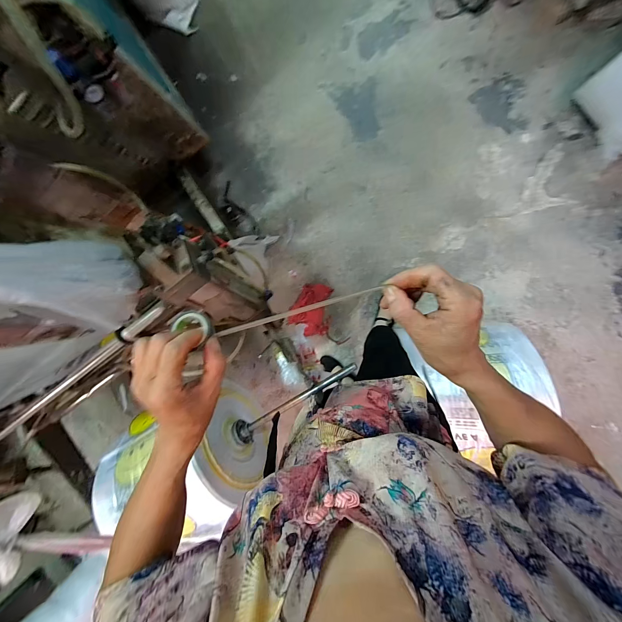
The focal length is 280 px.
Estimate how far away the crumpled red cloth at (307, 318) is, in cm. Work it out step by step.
Endpoints: (309, 283), (309, 337)
Physical size ≈ 25.9 cm
Size in pixels = 337 - 283 = 54 px
Depth = focal length × physical size / size in pixels = 280 × 25.9 / 54 = 134.3 cm
